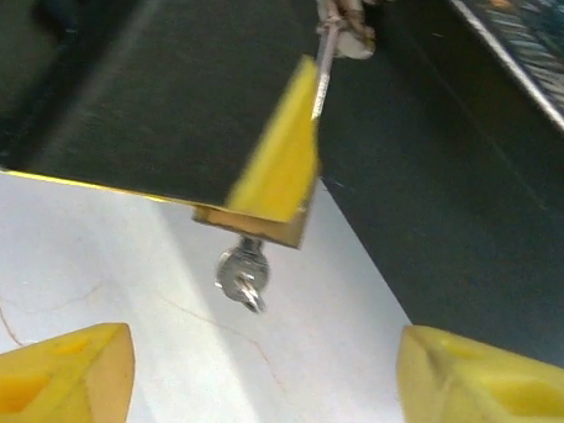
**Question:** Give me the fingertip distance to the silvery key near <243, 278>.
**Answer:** About 34 mm.

